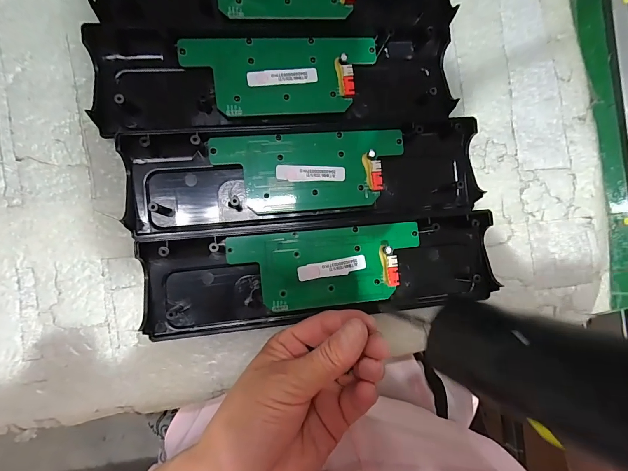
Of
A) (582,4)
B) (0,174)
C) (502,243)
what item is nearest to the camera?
(0,174)

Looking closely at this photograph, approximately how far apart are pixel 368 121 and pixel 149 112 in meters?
0.153

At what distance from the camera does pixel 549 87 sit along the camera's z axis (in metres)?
0.269

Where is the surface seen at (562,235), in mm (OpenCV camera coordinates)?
(206, 0, 271)

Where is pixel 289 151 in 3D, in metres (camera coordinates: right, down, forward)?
(-0.017, -0.059, 0.231)

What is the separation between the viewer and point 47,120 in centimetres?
21.7

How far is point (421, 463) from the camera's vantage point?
19.8 centimetres

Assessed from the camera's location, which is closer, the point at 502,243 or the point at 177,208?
the point at 177,208

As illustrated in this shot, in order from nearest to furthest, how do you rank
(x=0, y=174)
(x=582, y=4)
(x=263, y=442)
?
(x=263, y=442) → (x=0, y=174) → (x=582, y=4)

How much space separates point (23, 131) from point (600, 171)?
0.439 metres

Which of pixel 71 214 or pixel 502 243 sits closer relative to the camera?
pixel 71 214

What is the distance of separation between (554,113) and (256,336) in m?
0.300

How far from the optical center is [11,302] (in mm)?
212

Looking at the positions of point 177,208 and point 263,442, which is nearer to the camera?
point 263,442

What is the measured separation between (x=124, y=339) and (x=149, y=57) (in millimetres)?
193

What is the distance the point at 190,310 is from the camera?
0.740ft

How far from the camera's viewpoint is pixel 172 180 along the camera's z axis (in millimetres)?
226

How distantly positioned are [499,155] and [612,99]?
130 millimetres

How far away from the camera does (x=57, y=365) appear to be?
217mm

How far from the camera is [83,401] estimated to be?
0.711ft

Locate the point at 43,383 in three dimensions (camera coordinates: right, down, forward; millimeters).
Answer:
(-177, 97, 214)

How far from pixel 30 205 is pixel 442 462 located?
0.307m

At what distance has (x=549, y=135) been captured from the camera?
0.895 feet
